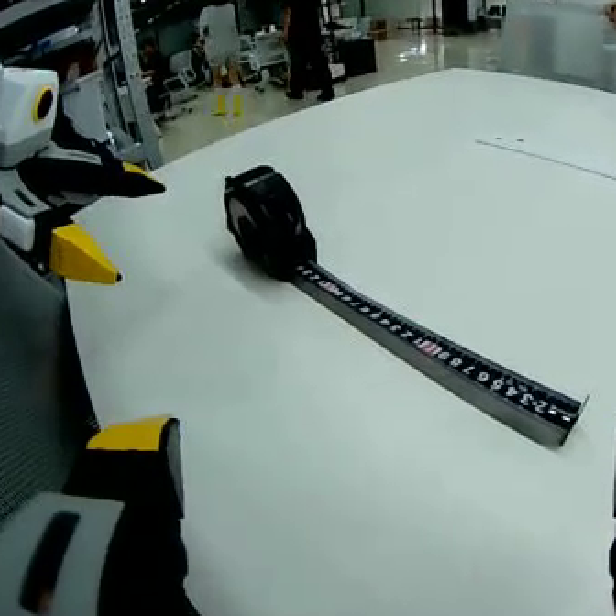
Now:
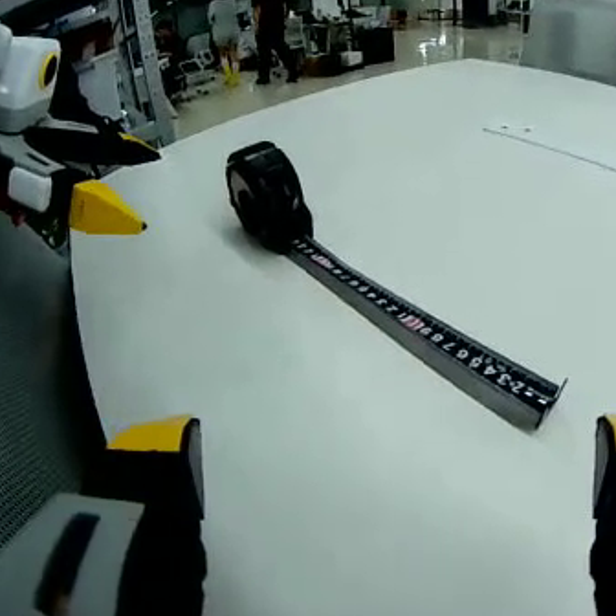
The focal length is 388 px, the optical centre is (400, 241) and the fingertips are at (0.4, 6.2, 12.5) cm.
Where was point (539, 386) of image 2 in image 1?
[561, 404]
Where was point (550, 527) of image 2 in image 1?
[554, 529]
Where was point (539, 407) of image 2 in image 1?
[564, 425]
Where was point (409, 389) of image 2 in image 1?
[421, 408]
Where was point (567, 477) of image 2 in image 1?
[584, 485]
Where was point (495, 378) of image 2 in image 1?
[518, 399]
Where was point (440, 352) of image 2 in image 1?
[460, 376]
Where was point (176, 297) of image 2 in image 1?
[179, 329]
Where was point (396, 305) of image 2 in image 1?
[411, 330]
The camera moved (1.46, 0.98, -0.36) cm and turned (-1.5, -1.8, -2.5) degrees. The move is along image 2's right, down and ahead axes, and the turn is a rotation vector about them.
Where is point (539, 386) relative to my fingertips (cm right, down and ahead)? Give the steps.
In image 1: (561, 404)
Lens distortion: too large to triangulate
Estimated depth ≈ 19.7 cm
Right of the camera ≈ 7.7 cm
Down from the camera ≈ 8.2 cm
From the fingertips = (right, down, depth) - fingertips = (7.7, 8.2, 19.7) - (0.4, 6.2, 12.5) = (7.3, 2.0, 7.2) cm
Between the fingers? no
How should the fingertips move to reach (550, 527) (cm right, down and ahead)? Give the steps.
In image 1: (554, 529)
Lens distortion: too large to triangulate
Estimated depth ≈ 14.2 cm
Right of the camera ≈ 7.4 cm
Down from the camera ≈ 14.1 cm
From the fingertips = (right, down, depth) - fingertips = (7.4, 14.1, 14.2) - (0.4, 6.2, 12.5) = (7.0, 7.9, 1.7) cm
Between the fingers? no
